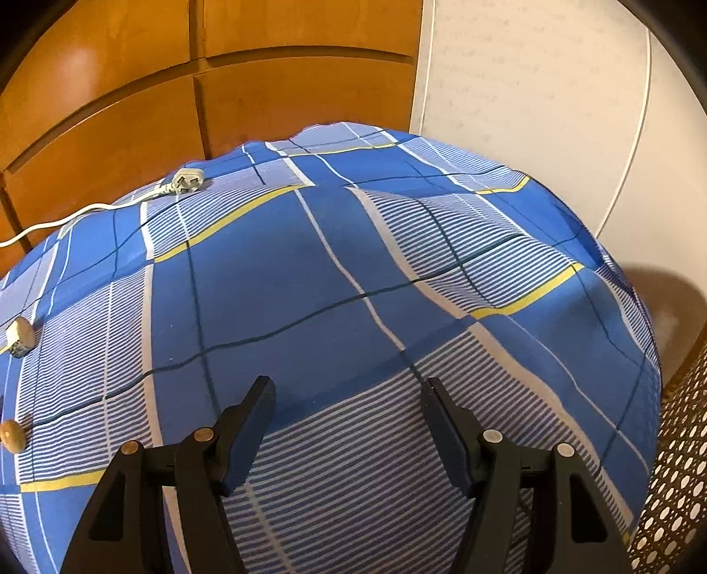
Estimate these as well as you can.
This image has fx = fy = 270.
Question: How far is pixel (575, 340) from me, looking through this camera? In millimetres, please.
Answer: around 140 millimetres

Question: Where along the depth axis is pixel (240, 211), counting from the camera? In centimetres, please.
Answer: around 18.8 centimetres

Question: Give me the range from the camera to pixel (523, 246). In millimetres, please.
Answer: around 173 millimetres

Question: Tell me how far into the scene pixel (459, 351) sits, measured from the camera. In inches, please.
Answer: around 5.3 inches

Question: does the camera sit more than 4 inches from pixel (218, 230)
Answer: yes

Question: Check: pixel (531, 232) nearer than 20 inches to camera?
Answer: yes

